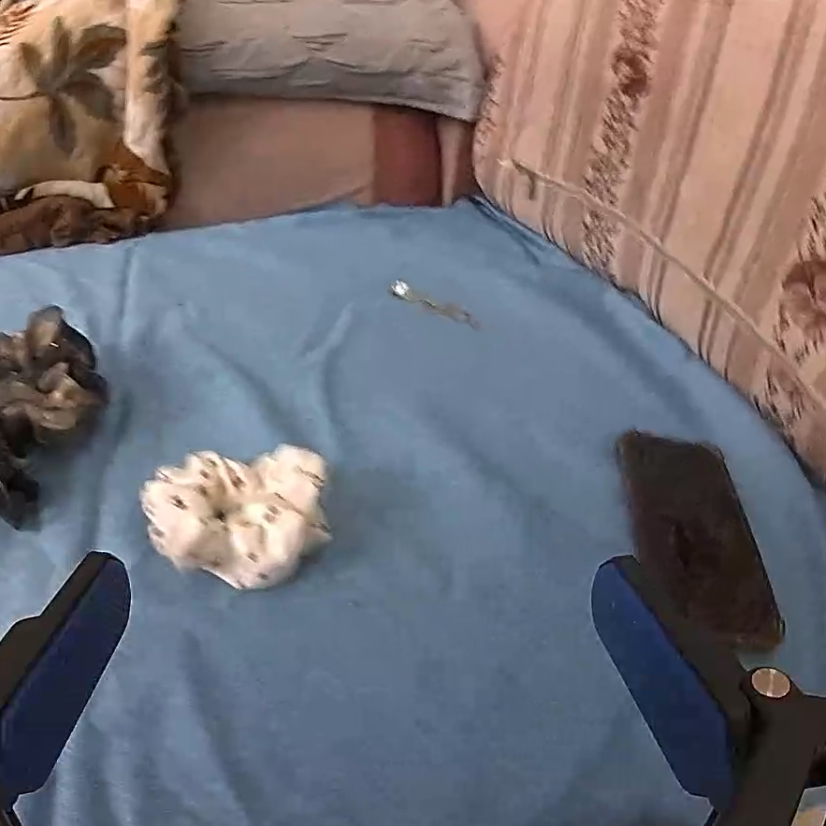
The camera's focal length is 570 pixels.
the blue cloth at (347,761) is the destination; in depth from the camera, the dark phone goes closer
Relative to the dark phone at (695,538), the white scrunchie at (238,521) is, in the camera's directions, 0.233 metres to the left, 0.022 metres up and 0.020 metres back.
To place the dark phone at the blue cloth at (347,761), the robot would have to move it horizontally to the left in the image.
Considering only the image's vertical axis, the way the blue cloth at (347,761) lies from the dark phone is down.
